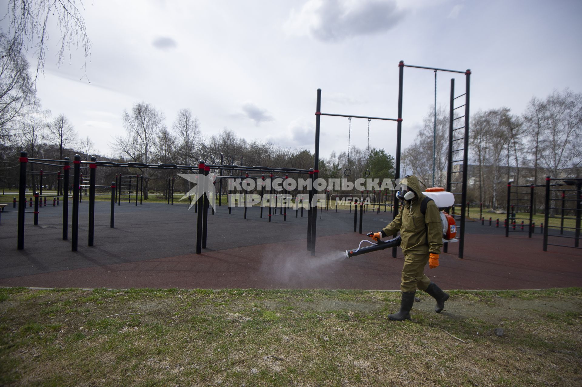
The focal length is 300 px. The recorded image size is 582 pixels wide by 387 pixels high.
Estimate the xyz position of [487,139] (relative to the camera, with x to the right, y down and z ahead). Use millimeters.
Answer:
(20879, -5731, 32031)

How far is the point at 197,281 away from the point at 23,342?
2.66 metres

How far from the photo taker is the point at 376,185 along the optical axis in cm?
2297

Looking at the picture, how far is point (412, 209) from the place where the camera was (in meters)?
3.90

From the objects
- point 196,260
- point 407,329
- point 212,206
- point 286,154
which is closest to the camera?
point 407,329

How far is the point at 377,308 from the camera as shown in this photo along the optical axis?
429cm

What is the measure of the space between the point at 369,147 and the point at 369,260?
599cm

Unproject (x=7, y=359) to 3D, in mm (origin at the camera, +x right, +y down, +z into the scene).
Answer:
(-2528, 1480, 2691)

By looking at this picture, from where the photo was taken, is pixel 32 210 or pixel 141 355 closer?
pixel 141 355

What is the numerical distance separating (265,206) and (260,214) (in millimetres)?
3704

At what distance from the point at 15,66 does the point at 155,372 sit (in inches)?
163

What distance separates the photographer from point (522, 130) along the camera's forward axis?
29938mm

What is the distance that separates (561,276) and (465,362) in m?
6.09

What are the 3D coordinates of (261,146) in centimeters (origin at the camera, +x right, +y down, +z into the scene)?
(-396, -641, 4088)

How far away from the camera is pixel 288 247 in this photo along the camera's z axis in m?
9.08

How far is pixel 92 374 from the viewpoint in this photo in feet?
8.23

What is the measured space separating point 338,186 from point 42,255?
2087cm

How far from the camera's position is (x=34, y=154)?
102ft

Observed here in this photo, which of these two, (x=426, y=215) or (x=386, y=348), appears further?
(x=426, y=215)

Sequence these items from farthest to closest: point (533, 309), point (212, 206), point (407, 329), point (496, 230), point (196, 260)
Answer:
point (212, 206) → point (496, 230) → point (196, 260) → point (533, 309) → point (407, 329)

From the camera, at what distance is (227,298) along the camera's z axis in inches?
175

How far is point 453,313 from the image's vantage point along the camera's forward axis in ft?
13.8
